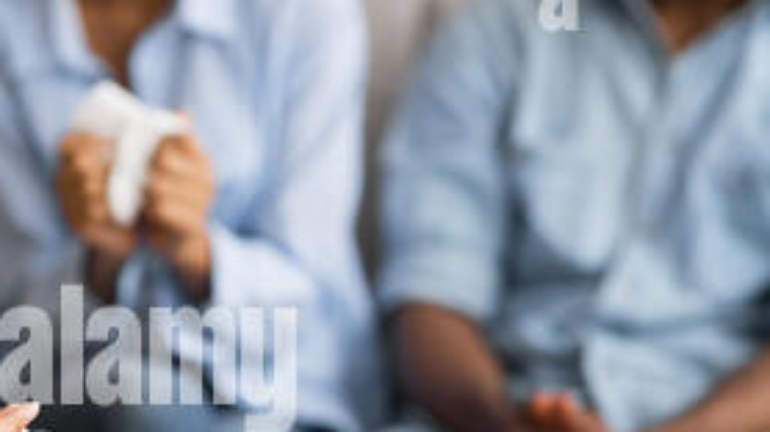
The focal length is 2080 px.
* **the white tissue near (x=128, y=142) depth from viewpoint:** 2.0 metres
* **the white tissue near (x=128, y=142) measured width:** 0.1 metres
